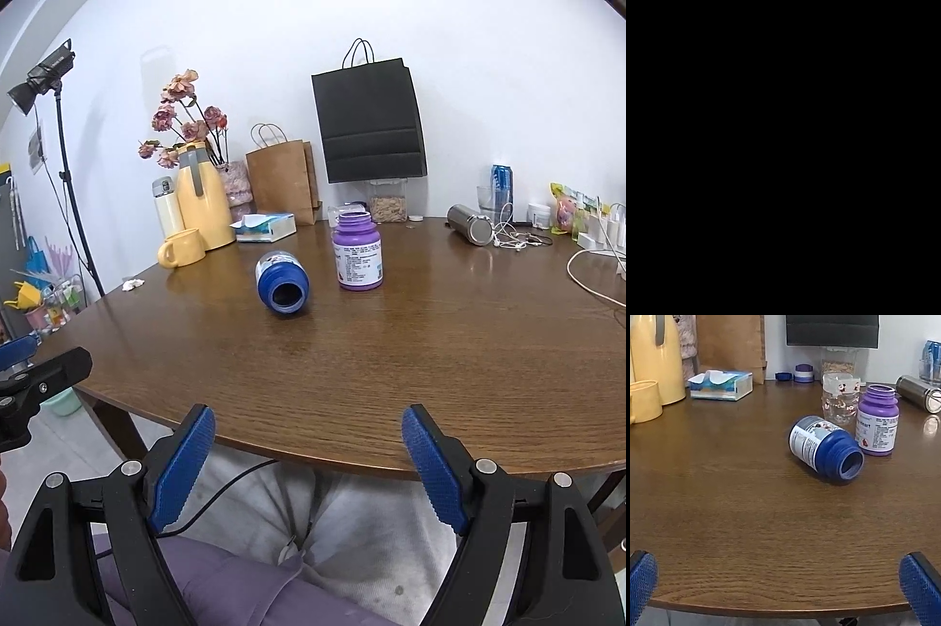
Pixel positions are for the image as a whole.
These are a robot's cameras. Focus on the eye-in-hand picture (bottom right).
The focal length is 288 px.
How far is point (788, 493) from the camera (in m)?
0.342
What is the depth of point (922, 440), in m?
0.473
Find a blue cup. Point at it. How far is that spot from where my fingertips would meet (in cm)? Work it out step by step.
Where the fingertips would meet: pixel (776, 546), depth ~ 13.1 cm
Blue cup: pixel (824, 449), depth ~ 33.3 cm
Ahead = object depth - fingertip depth = 33.3 - 13.1 = 20.2 cm
Right of the fingertips ~ 5.7 cm
Down from the fingertips ~ -6.1 cm
Distance = sqrt(ahead**2 + right**2 + down**2) = sqrt(20.2**2 + 5.7**2 + (-6.1)**2) = 21.9 cm
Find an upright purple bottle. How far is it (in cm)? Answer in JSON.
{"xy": [877, 425], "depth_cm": 39.4}
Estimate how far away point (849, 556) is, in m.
0.251
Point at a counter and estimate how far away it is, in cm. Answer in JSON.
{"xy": [733, 528], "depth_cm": 28.8}
